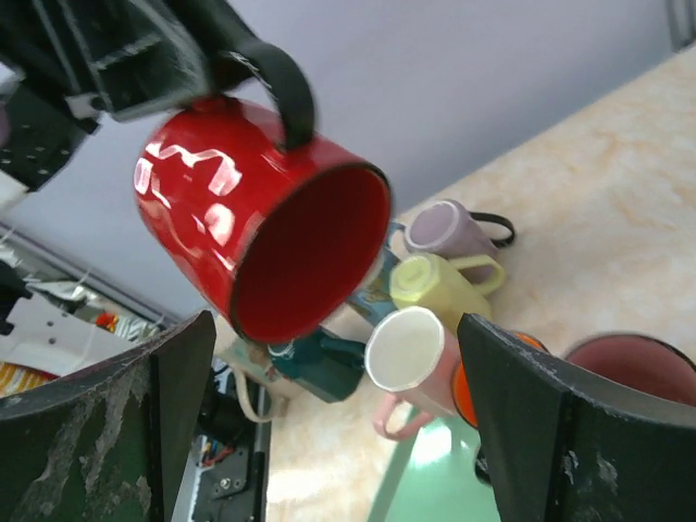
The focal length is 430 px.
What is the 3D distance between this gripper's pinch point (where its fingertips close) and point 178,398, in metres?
0.057

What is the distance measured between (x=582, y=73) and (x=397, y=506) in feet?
2.009

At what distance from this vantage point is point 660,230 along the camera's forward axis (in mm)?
423

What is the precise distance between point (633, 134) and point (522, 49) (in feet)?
0.605

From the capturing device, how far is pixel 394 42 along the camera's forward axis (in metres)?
0.560

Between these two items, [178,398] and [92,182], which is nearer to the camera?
[178,398]

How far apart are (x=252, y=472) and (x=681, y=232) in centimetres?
57.2

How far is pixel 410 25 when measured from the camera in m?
0.546

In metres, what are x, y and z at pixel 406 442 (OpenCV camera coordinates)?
(0.063, 0.191, 0.456)

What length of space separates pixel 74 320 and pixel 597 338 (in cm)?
51.3

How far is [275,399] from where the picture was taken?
0.609 metres

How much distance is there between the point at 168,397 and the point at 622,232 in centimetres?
48.4

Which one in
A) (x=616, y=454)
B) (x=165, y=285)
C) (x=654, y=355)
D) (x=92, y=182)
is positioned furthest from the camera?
(x=165, y=285)

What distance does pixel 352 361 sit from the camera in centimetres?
53.9

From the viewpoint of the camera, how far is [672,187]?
44.0cm

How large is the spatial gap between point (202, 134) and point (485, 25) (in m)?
0.520

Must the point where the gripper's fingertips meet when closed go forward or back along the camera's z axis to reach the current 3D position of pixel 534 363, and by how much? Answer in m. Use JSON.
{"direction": "back", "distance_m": 0.052}

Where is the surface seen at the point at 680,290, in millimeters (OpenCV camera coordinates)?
(302, 24, 383)

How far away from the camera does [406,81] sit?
23.49 inches

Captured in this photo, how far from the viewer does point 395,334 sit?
0.421m

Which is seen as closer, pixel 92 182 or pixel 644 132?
pixel 644 132

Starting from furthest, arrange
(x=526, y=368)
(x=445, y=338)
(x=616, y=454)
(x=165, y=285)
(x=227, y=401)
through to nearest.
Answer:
1. (x=165, y=285)
2. (x=227, y=401)
3. (x=445, y=338)
4. (x=526, y=368)
5. (x=616, y=454)

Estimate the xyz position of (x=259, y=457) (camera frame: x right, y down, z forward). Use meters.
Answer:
(-0.122, 0.266, 0.585)

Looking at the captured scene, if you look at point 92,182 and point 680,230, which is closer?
point 680,230

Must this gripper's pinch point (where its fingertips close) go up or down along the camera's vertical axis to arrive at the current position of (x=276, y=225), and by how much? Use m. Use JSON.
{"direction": "up", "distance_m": 0.039}

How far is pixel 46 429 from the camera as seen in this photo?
0.205 ft

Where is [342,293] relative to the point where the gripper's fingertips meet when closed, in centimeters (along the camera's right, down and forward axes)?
(0.1, -0.7, 5.5)
